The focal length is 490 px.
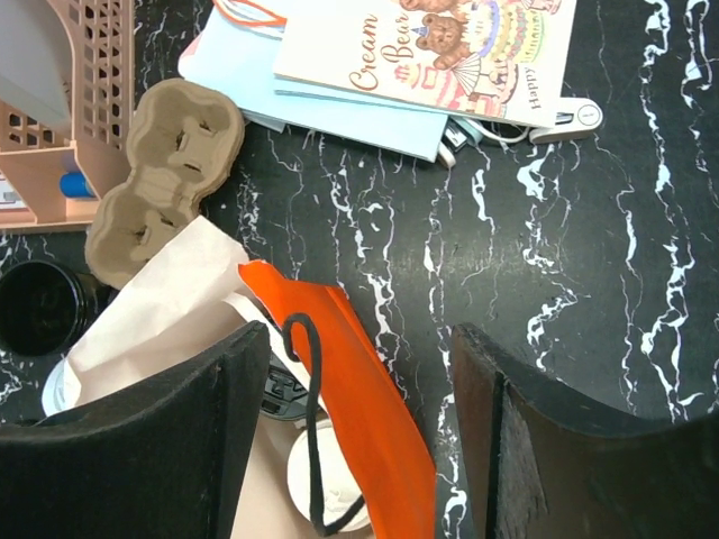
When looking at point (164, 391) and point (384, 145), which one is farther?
point (384, 145)

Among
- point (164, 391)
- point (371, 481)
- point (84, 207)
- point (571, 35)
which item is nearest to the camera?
point (164, 391)

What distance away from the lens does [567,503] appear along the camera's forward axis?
6.0cm

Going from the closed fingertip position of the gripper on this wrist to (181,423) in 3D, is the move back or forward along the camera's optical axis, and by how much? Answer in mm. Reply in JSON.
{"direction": "back", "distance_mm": 65}

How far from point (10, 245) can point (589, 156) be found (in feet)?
2.101

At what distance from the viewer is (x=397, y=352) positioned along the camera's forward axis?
493 mm

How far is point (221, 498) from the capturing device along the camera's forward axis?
107mm

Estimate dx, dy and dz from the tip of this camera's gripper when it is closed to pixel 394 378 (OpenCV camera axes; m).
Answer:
(0.037, 0.092, 0.342)

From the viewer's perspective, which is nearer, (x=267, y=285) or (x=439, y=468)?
(x=267, y=285)

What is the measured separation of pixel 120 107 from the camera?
1.777 feet

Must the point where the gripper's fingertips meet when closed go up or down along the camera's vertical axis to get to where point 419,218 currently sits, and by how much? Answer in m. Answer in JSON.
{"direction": "up", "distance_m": 0.071}

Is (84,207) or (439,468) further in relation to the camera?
(84,207)

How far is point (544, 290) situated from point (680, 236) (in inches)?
5.51

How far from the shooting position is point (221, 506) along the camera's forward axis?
0.107m

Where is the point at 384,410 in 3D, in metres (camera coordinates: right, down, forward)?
(0.019, 0.101, 0.349)

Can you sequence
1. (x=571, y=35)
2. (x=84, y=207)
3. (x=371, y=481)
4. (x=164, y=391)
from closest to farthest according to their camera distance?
(x=164, y=391) < (x=371, y=481) < (x=571, y=35) < (x=84, y=207)

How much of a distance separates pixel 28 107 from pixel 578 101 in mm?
492

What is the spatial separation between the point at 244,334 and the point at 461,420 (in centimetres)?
6.3

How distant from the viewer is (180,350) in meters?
0.334

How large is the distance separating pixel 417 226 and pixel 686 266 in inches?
10.40

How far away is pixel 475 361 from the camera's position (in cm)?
11.0

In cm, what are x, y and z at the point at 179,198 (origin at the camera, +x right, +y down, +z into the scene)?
(-17.6, -7.0, 48.5)

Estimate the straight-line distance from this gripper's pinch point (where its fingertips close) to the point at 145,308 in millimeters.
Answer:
173

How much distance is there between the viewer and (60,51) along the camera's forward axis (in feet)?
1.541

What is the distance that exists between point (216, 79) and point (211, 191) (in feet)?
0.391

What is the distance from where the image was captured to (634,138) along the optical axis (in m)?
0.469

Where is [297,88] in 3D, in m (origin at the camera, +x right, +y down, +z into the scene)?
(-0.060, -0.175, 0.475)
